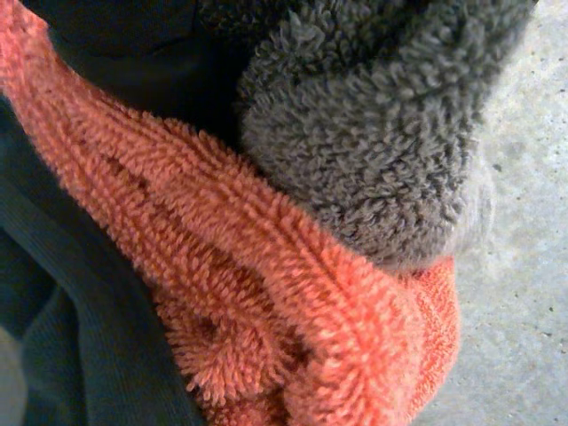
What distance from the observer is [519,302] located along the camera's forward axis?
523mm

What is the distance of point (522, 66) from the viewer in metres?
0.479

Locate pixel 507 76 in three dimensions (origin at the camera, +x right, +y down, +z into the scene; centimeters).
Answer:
(31.7, -18.7, 48.5)

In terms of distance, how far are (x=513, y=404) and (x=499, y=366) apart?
6.7 cm

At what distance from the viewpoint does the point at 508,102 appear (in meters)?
0.489

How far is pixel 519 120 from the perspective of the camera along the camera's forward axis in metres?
0.489

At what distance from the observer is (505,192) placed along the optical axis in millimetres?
506

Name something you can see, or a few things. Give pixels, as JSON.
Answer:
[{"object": "grey towel", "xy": [373, 116]}, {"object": "orange towel", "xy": [267, 284]}]

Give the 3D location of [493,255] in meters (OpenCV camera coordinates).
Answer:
(0.319, 0.068, 0.522)

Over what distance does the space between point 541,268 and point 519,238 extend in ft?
0.181

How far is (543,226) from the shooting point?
1.645ft

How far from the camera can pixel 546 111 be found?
48.0cm

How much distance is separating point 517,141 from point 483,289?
22.5cm

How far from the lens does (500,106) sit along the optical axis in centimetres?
49.2

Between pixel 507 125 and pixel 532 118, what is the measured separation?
0.033 metres
